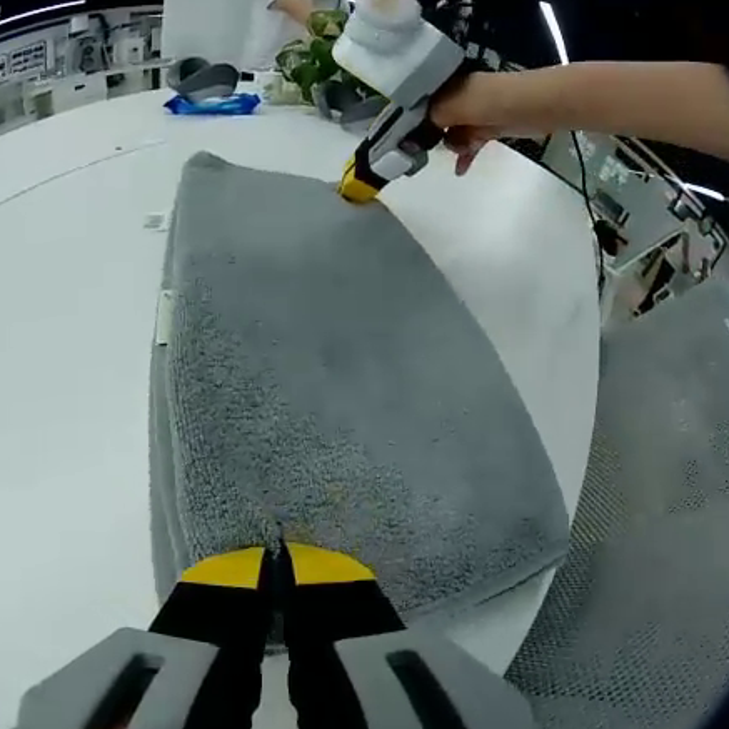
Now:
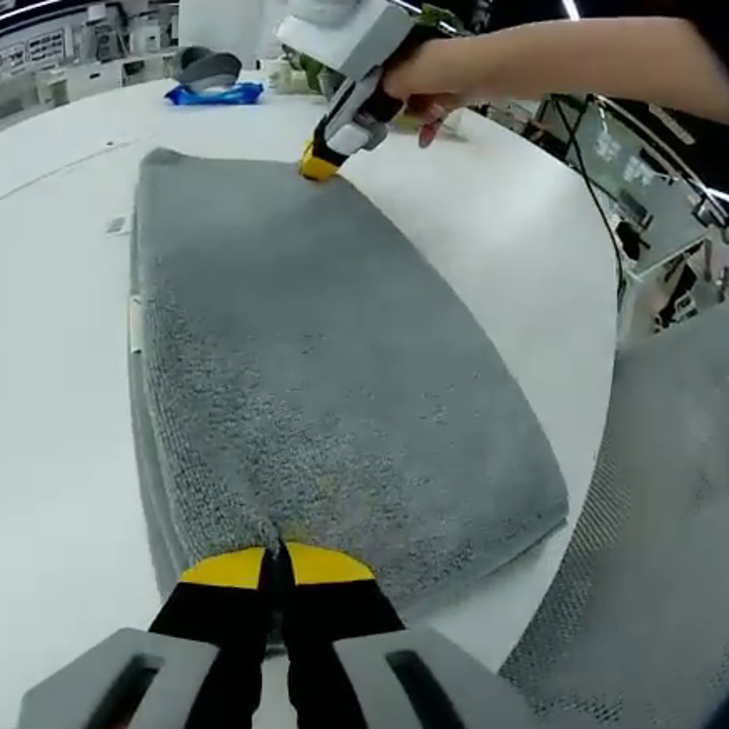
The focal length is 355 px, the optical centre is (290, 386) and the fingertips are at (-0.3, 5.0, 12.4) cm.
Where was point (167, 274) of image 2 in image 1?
[201, 272]
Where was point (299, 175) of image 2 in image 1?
[338, 195]
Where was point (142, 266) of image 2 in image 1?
[176, 262]
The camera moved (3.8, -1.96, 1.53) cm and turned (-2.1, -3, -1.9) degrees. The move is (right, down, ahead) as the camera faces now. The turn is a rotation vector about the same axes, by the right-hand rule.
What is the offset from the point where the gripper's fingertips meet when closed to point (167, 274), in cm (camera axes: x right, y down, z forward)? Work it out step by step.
Same point in image 1: (201, 272)
Lens distortion: too large to triangulate
Depth ≈ 17.3 cm
Right of the camera ≈ -6.5 cm
Down from the camera ≈ -5.9 cm
From the fingertips = (right, down, depth) − fingertips = (-6.5, -5.9, 17.3) − (-0.3, 5.0, 12.4) = (-6.2, -10.9, 4.9) cm
Between the fingers? no
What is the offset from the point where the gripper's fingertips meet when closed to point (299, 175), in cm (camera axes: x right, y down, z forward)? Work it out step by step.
Same point in image 1: (338, 195)
Lens distortion: too large to triangulate
Depth ≈ 26.3 cm
Right of the camera ≈ 0.8 cm
Down from the camera ≈ -17.8 cm
From the fingertips = (right, down, depth) − fingertips = (0.8, -17.8, 26.3) − (-0.3, 5.0, 12.4) = (1.1, -22.8, 13.9) cm
Between the fingers? no
